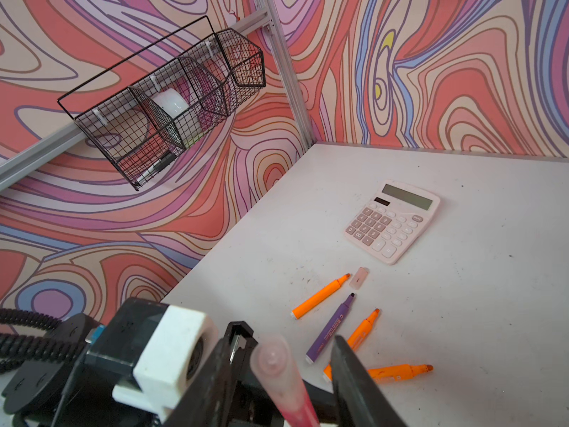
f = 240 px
deeper object, the pink calculator at (392, 221) vs the purple pen at (333, 327): pink calculator
measured distance the pink calculator at (392, 221) to the purple pen at (333, 327) (inches): 8.4
true distance pixel (243, 115) to pixel (408, 342) (inches): 24.9
estimated 3D distance, pixel (84, 238) to pixel (491, 402) (inches): 28.3
estimated depth of pixel (310, 33) (inches): 25.2
pixel (243, 115) vs pixel (408, 342) farther: pixel (243, 115)
